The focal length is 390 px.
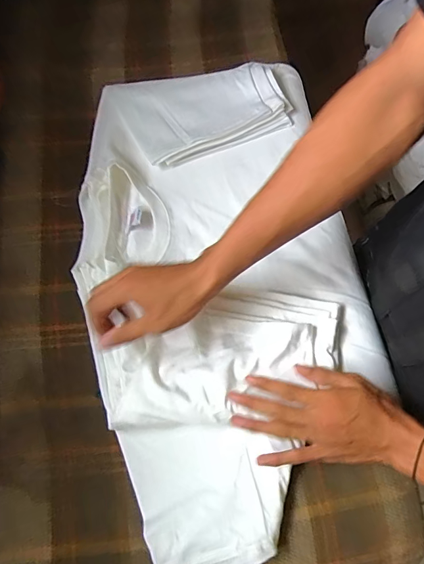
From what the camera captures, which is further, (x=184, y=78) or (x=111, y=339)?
(x=184, y=78)

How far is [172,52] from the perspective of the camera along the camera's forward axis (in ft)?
2.593

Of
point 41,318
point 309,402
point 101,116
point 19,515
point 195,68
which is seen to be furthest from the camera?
point 195,68

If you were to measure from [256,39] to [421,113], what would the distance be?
537mm

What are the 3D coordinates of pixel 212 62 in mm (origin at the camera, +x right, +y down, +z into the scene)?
(2, -419, 752)

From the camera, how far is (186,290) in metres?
0.421

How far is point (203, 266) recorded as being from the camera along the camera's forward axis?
0.423m

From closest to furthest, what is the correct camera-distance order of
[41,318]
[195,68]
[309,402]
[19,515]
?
[309,402] → [19,515] → [41,318] → [195,68]

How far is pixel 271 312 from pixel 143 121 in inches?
15.46

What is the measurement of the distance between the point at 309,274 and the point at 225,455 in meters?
0.263

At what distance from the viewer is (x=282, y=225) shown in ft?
1.290

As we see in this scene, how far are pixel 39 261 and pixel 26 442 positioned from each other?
0.253 meters

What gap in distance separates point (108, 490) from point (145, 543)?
7.4 cm

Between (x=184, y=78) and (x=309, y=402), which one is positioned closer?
(x=309, y=402)

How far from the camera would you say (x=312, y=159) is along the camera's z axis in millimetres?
366

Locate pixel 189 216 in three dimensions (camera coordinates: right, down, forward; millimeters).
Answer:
(-33, -101, 614)

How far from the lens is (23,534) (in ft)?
1.494

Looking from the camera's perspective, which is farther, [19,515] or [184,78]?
[184,78]

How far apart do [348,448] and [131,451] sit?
25.9 cm

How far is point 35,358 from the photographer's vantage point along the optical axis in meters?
0.541

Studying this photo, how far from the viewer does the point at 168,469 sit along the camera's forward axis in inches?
18.93

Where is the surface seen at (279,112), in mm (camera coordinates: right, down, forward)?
(114, -283, 649)

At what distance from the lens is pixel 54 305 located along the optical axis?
57.6cm
